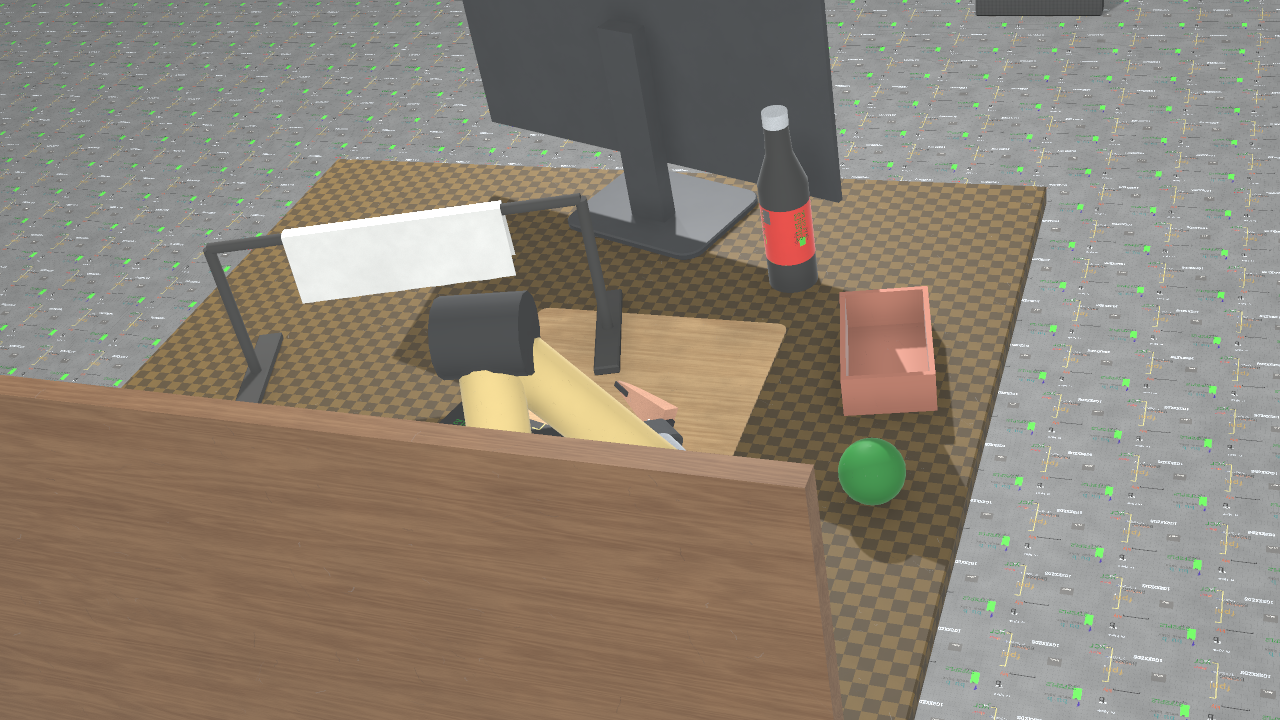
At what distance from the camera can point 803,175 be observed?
5.669ft

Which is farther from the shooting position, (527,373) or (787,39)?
(787,39)

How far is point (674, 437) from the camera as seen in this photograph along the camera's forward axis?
1.46 m

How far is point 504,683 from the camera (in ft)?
3.45

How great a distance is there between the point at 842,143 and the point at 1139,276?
920mm

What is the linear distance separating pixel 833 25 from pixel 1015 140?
886mm

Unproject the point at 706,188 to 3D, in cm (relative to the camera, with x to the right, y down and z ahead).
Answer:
(9.0, -23.2, 201.2)

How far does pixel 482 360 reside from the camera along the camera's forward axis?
116.4 centimetres

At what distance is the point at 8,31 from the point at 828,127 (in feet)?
14.86

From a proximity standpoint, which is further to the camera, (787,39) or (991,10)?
(991,10)

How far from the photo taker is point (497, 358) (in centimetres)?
116.2

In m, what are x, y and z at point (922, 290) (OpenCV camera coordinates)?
(0.319, -0.079, 1.680)

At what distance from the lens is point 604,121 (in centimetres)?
195.9

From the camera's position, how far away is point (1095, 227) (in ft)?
10.81

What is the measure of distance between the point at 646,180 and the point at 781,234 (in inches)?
10.05

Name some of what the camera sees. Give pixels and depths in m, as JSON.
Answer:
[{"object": "tray", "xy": [886, 351], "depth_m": 1.674}, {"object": "bottle", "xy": [785, 208], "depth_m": 1.730}]

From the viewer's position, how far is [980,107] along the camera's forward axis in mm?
3807
